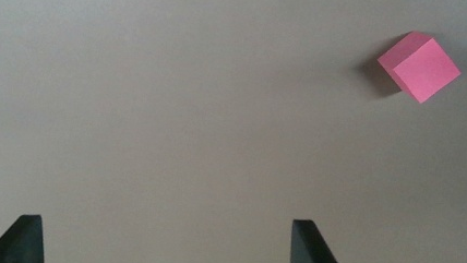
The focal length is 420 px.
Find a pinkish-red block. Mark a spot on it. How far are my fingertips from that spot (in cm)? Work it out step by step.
Where the fingertips would meet: at (167, 241), depth ≈ 16.4 cm
Pinkish-red block: at (417, 62), depth ≈ 51.4 cm
Forward = object depth - fingertip depth = 51.4 - 16.4 = 35.0 cm
Right of the fingertips ≈ 28.3 cm
Down from the fingertips ≈ -8.5 cm
Straight-line distance = sqrt(forward^2 + right^2 + down^2) = sqrt(35.0^2 + 28.3^2 + (-8.5)^2) = 45.8 cm
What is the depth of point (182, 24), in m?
0.58
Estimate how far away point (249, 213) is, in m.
0.65
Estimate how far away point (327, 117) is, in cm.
60.1
